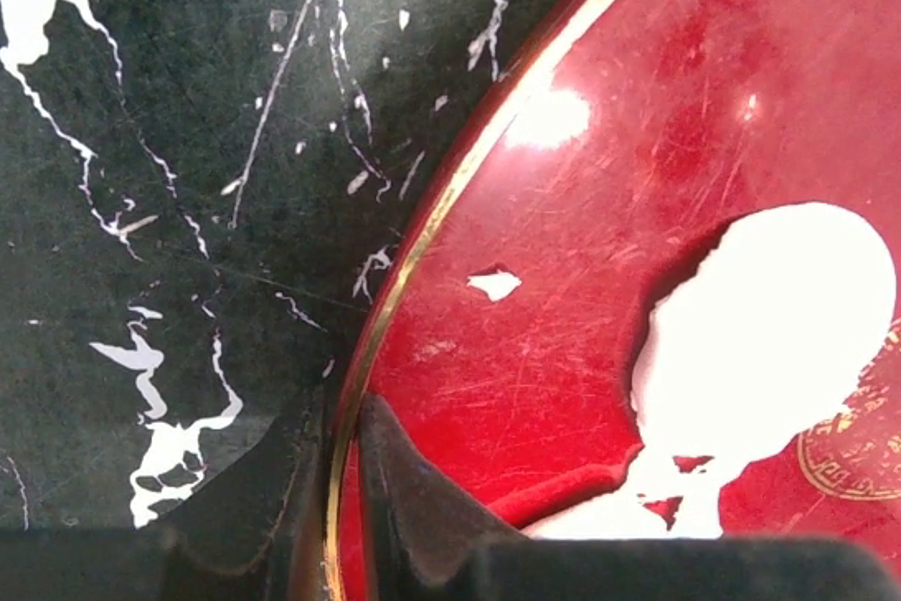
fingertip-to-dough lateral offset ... Right by 9.0 cm
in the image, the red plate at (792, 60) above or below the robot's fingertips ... Above
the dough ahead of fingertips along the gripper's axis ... 1.2 cm
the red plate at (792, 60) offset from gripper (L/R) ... Right by 7.6 cm
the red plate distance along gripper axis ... 2.7 cm
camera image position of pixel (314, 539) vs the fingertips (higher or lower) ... Lower
